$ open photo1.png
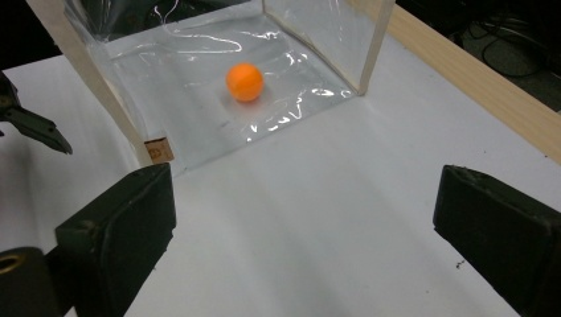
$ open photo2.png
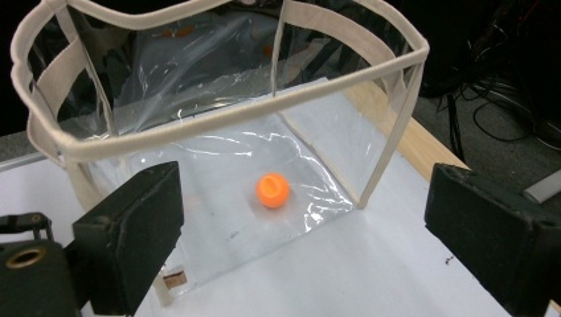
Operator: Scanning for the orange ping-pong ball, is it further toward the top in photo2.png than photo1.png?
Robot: no
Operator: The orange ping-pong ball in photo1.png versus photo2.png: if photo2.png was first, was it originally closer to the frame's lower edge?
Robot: yes
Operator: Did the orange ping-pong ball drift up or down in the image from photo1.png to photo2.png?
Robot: down
